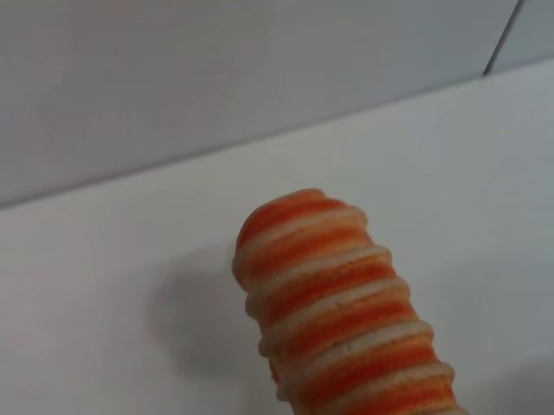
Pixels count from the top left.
Seen from the camera, which is farther off, point (425,34) or point (66,16)? Tell me briefly. That's point (425,34).
the depth at point (119,80)? Tell me briefly. I'd say 263 mm.
Please report the distance between the lens and point (48,366). Tell me briefly. Somewhere near 267 mm.
Camera-to-point (339,143) range? Tell me briefly. About 338 mm from the camera.
